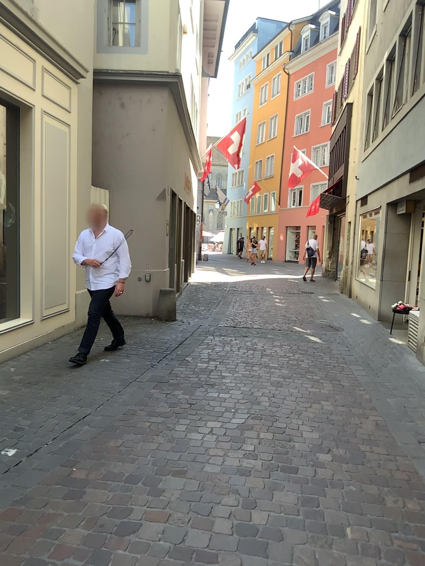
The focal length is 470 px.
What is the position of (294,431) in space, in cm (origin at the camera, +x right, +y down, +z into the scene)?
(60, 111, 350)

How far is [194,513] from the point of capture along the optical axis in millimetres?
2398

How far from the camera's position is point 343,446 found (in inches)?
130

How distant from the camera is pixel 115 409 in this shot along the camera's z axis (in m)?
3.85

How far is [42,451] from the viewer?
3070mm

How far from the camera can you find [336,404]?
4.15m

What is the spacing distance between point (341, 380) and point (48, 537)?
342cm

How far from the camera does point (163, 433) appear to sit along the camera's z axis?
3381 mm

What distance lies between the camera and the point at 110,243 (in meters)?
4.91

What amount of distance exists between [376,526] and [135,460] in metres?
1.44

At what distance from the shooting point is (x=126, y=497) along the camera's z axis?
252 cm

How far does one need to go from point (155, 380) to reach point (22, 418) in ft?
4.52

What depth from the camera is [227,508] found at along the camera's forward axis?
2451 mm

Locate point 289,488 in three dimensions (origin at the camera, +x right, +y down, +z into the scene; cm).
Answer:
(43, 118, 268)

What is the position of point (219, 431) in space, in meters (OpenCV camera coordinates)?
(0.04, 1.09, 3.44)
